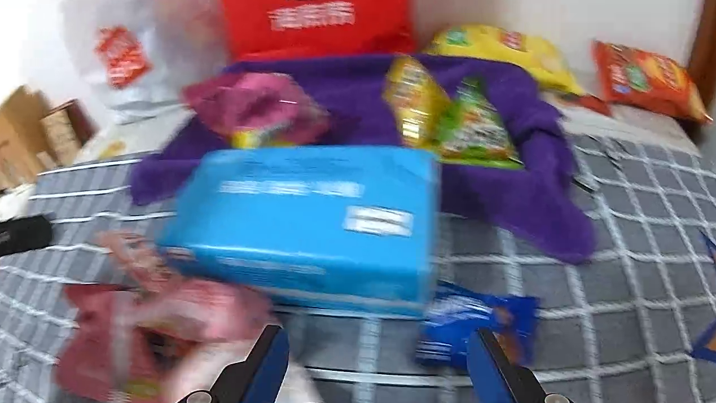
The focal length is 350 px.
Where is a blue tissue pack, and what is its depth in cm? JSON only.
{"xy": [334, 230], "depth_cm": 16.4}
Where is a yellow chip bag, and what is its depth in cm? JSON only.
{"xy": [535, 54], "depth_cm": 35.0}
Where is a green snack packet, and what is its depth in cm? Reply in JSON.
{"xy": [472, 135], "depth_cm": 24.2}
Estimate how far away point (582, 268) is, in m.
0.200
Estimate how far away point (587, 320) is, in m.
0.178
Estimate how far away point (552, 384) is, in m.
0.160
